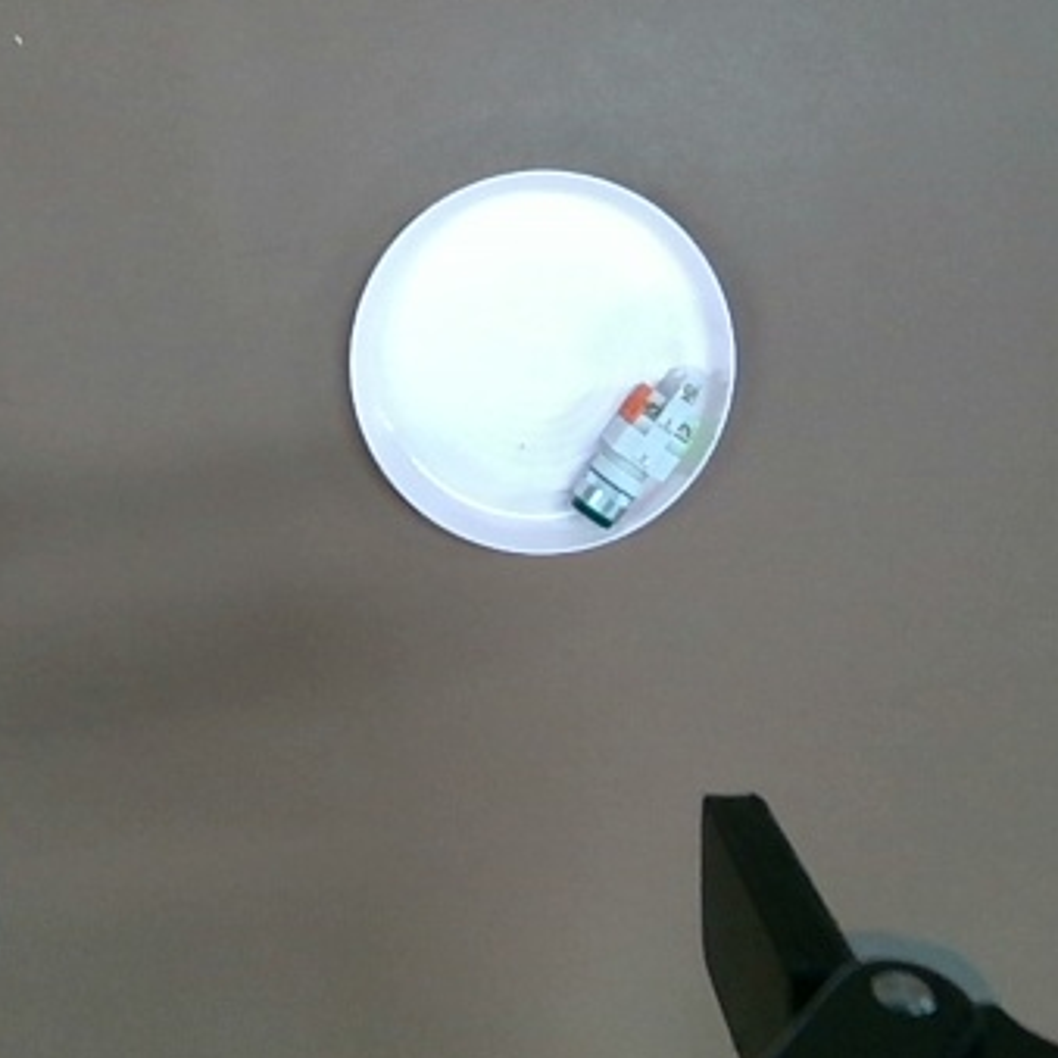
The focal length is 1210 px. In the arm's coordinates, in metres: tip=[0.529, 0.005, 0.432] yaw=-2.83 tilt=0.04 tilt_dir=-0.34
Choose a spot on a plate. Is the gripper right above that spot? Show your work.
Plate: at (547, 291)
Going straight down, the gripper lands at: (424, 424)
Offset right in the picture ≈ 0.061 m
Offset up in the picture ≈ 0.064 m
Picture right, in the arm's axes = (cos(yaw), sin(yaw)) = (cos(-2.83), sin(-2.83)) = (-0.952, -0.307)
Picture up, in the arm's axes = (-sin(yaw), cos(yaw)) = (0.307, -0.952)
Move = offset right · picture right + offset up · picture up = 0.061 · (-0.952, -0.307) + 0.064 · (0.307, -0.952) = (-0.038, -0.080) m
New position = tip + move = (0.529, 0.005) + (-0.038, -0.080) = (0.491, -0.075) m
Distance to move = √((-0.038)² + (-0.080)²) = 0.089 m
Lined up (within 0.02 m)? 0.089 ≥ 0.02, so no
